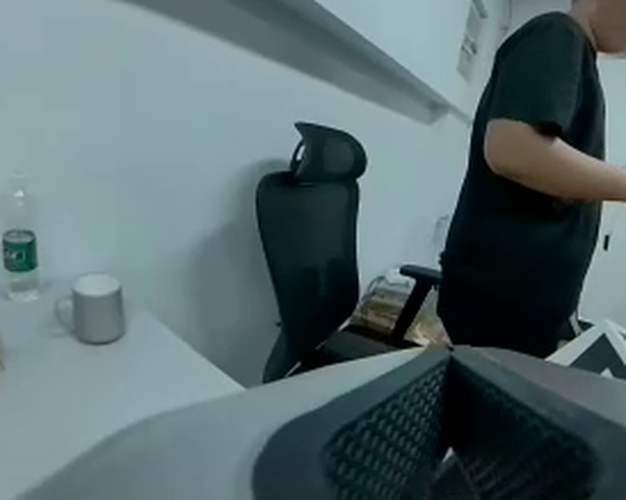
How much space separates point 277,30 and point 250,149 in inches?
13.86

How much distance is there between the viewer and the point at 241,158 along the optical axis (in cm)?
101.1

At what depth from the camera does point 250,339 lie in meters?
1.32

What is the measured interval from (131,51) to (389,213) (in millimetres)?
1445

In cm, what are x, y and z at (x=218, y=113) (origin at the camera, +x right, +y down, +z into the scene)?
(-26.1, -34.3, 89.6)

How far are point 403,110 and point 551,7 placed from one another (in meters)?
1.66

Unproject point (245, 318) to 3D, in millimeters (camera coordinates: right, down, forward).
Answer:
(-233, 234, 1265)

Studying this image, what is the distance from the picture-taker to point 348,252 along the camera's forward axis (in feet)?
3.92

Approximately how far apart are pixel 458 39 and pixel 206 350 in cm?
181.9

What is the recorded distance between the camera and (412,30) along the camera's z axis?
1158mm

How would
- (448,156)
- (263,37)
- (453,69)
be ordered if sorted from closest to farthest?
(263,37) < (453,69) < (448,156)

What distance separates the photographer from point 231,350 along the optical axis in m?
1.26

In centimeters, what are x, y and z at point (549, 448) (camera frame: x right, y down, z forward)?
(4.6, 4.6, 5.9)

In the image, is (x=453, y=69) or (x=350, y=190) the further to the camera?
(x=453, y=69)

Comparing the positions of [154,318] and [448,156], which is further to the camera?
[448,156]

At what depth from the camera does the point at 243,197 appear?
3.520 feet

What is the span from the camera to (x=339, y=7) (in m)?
0.84

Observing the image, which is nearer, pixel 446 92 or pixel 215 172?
pixel 215 172

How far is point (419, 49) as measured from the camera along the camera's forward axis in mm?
1244

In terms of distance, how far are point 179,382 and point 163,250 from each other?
45.7 centimetres

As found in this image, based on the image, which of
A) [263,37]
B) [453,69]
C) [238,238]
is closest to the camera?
[263,37]

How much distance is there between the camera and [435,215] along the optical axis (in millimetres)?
2362

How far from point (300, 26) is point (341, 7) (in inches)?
6.30
